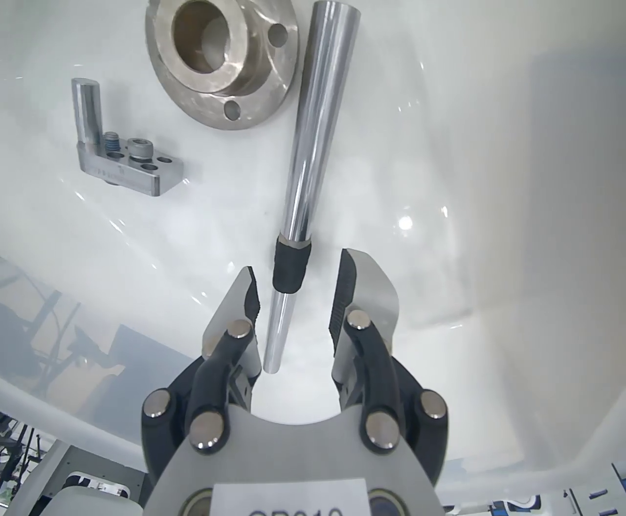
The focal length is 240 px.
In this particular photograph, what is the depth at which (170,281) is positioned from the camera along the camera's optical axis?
174mm

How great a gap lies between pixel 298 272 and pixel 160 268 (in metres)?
0.102

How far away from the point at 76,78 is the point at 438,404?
19.2cm

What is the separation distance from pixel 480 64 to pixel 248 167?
11.5 centimetres

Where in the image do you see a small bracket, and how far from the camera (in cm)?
[121, 156], 11.5 cm

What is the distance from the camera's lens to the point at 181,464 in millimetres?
52

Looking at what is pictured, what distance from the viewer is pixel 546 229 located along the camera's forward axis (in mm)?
127

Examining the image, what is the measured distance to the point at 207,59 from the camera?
96 millimetres

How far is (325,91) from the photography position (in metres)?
0.093

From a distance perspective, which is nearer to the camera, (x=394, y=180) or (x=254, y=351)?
(x=254, y=351)

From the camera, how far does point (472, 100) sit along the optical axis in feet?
0.321

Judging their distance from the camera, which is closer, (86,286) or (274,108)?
(274,108)

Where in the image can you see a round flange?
(222, 57)

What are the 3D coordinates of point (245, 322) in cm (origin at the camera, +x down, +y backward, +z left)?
(2.6, -9.0, 2.3)

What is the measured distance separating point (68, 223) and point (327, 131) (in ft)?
0.572

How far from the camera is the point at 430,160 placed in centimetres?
11.2

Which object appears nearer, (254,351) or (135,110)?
(254,351)

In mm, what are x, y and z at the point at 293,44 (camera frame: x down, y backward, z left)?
(-86, -89, 4)

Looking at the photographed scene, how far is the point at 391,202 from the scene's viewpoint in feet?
0.415

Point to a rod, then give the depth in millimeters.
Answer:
(305, 160), 109 millimeters
